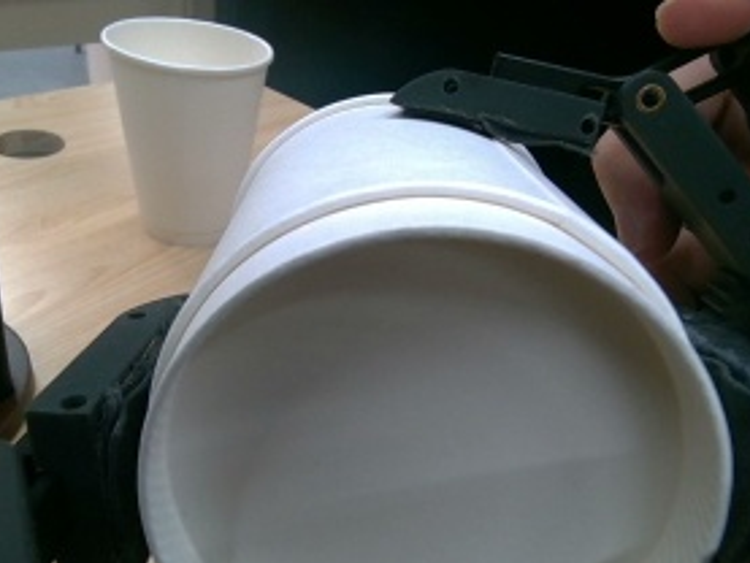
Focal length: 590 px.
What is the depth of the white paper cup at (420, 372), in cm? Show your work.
Physical span ~ 6.3 cm
Endpoints: (159, 371), (706, 375)
Span in pixels = sqrt((706 - 159)**2 + (375 - 371)**2) = 547 px
Depth = focal length * physical span / span in pixels = 590 * 6.3 / 547 = 6.8 cm
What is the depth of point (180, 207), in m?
0.34
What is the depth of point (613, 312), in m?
0.07
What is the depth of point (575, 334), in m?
0.07
